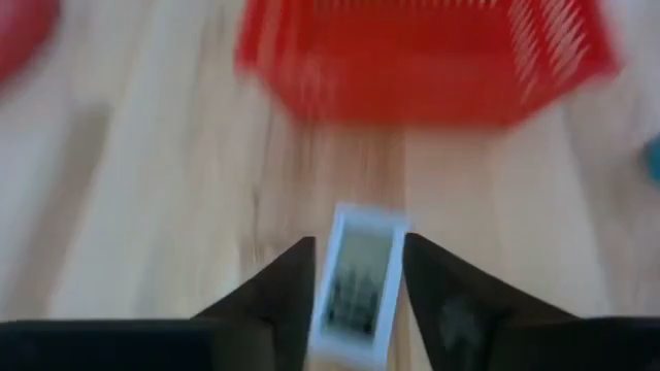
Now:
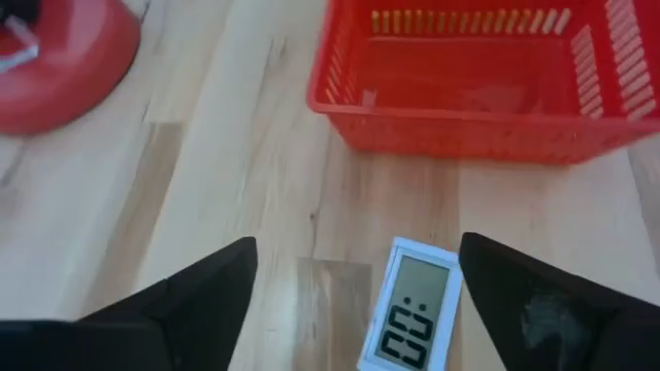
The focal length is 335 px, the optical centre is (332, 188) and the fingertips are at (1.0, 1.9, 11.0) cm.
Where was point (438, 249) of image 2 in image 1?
[382, 218]
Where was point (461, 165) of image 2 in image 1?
[406, 132]
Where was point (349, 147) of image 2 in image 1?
[290, 118]
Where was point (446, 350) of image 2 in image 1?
[392, 318]
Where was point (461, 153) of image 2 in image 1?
[403, 118]
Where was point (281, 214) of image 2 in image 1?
[220, 192]
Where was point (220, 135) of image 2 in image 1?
[153, 113]
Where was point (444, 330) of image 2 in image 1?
[390, 297]
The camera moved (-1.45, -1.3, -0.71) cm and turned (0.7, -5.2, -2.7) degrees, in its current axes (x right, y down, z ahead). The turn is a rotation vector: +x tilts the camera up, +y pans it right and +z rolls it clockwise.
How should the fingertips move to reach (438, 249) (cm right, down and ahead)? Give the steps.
Match in image 1: (382, 218)
Lens distortion: small
Corrected for the turn = (382, 218) rotated by (-0.7, 5.2, 2.7) degrees = (412, 226)
Parallax in x = 412 - 438 = -26 px
Pixels from centre = 412 - 332 = 80 px
Depth = (focal length * move right - pixels from centre * move ahead) / parallax = (335 * (-1.45) - 80 * (-0.71)) / (-26) = (-485.75 - (-56.8)) / (-26) = -428.95 / (-26) = 16.5 cm
Right of the camera = (x - centre x) * depth / focal length = (438 - 332) * 16.5 / 335 = 5.2 cm
Down from the camera = (y - centre y) * depth / focal length = (249 - 188) * 16.5 / 335 = 3.0 cm
Offset = (right, down, depth) - fingertips = (5.2, 3.0, 16.5) - (1.0, 1.9, 11.0) = (4.2, 1.1, 5.5) cm
Between the fingers? no
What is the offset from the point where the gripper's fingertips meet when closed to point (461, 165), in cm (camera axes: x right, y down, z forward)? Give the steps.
Match in image 1: (406, 132)
Lens distortion: small
Corrected for the turn = (406, 132) rotated by (-0.7, 5.2, 2.7) degrees = (441, 139)
Parallax in y = 139 - 165 = -26 px
Pixels from centre = 139 - 188 = -49 px
Depth = (focal length * move down - pixels from centre * move ahead) / parallax = (335 * (-1.3) - (-49) * (-0.71)) / (-26) = (-435.5 - 34.79) / (-26) = -470.29 / (-26) = 18.1 cm
Right of the camera = (x - centre x) * depth / focal length = (461 - 332) * 18.1 / 335 = 7.0 cm
Down from the camera = (y - centre y) * depth / focal length = (165 - 188) * 18.1 / 335 = -1.2 cm
Offset = (right, down, depth) - fingertips = (7.0, -1.2, 18.1) - (1.0, 1.9, 11.0) = (6.0, -3.1, 7.1) cm
Between the fingers? no
